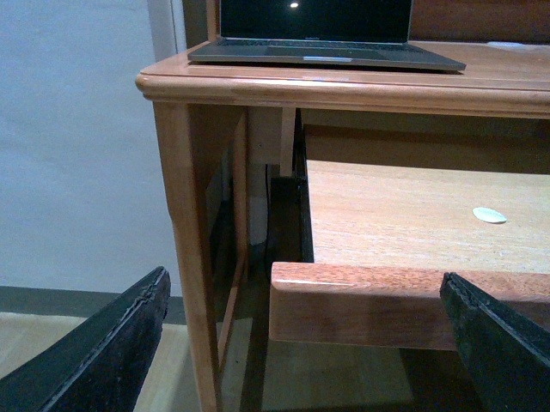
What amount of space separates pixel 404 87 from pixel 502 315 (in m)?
0.279

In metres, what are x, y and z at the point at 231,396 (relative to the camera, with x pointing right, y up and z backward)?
(-0.101, -0.438, -0.805)

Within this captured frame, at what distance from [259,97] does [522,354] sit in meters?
0.289

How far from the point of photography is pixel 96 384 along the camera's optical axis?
0.219 feet

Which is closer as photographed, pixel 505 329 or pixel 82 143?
pixel 505 329

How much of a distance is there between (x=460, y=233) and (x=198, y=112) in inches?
10.84

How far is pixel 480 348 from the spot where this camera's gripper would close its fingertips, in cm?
4.8

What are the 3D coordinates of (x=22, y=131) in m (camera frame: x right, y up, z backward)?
(-0.483, 0.152, -0.651)

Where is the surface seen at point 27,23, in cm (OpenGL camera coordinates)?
(-40.2, 30.6, -55.5)

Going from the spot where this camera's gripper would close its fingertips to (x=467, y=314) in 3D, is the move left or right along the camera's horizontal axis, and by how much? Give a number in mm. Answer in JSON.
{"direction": "right", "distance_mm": 42}

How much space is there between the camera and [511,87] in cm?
32.1

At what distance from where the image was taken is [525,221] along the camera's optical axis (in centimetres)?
27.6

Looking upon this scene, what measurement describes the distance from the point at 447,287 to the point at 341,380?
0.857 meters

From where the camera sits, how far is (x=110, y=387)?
72 millimetres

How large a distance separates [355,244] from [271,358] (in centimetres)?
74.5

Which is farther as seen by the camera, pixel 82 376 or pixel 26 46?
pixel 26 46

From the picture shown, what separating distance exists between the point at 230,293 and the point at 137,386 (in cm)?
88.4

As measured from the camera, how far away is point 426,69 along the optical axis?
38.0 cm

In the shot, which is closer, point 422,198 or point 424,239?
point 424,239

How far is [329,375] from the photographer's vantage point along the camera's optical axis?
857 millimetres

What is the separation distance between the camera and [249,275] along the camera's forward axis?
3.706 feet

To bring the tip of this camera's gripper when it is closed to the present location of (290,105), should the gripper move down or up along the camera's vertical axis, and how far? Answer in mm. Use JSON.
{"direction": "up", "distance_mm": 122}

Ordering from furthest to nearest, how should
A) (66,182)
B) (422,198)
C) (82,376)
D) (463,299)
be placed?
(66,182)
(422,198)
(463,299)
(82,376)

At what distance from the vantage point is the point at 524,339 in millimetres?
73

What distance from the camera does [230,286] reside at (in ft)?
3.452

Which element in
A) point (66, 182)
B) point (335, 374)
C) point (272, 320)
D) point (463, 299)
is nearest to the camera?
point (463, 299)

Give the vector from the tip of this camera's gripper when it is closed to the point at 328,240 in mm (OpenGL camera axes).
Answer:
(29, 1, -139)
